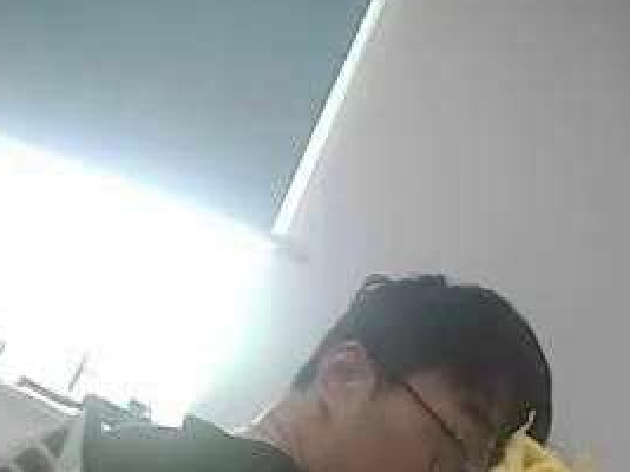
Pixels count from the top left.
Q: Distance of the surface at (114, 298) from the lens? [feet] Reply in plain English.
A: Somewhere near 6.4 ft.
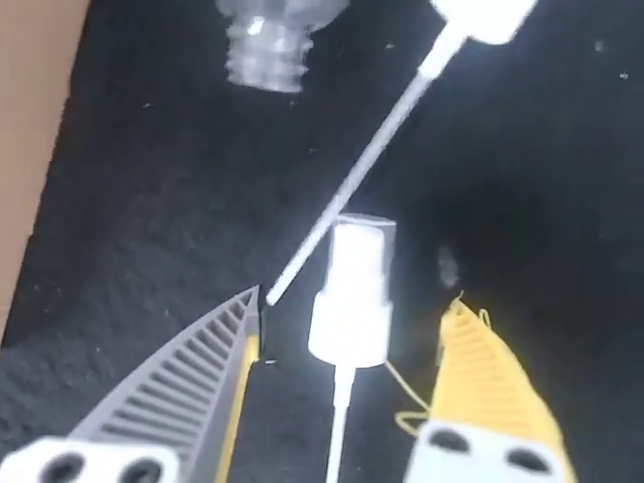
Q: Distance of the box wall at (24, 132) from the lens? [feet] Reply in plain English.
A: Somewhere near 0.5 ft.
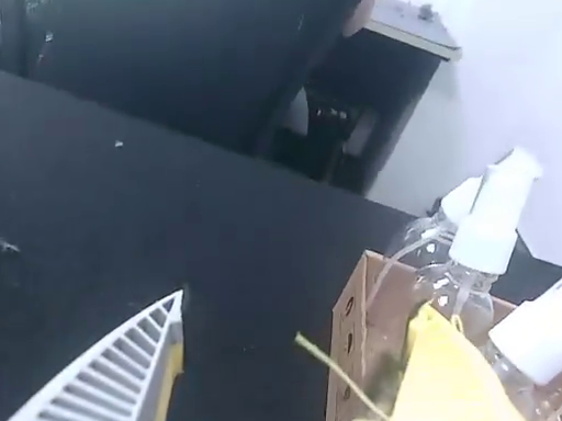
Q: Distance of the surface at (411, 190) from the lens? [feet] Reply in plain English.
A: Somewhere near 6.5 ft.
